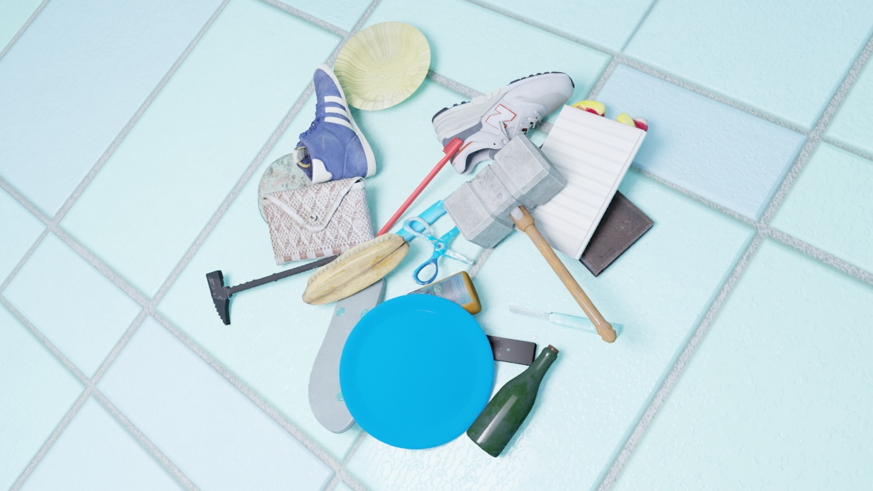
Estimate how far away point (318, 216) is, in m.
1.018
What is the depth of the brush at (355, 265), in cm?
99.1
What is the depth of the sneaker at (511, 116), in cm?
101.3
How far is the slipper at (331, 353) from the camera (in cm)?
98.2
